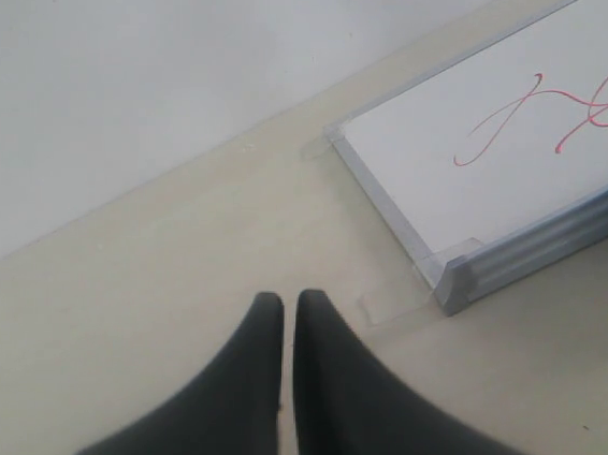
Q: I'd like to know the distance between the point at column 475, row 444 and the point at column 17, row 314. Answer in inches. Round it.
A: 24 inches
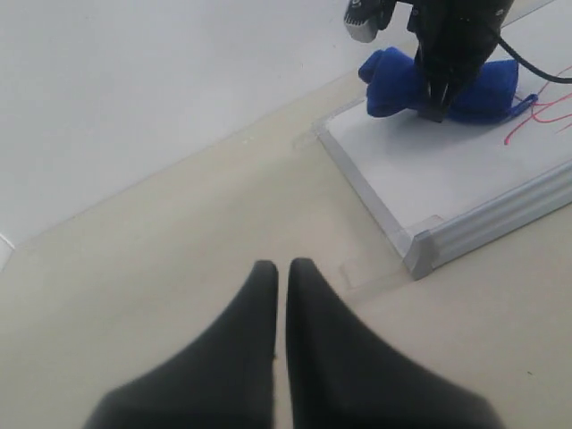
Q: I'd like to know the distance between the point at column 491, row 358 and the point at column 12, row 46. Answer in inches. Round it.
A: 26 inches
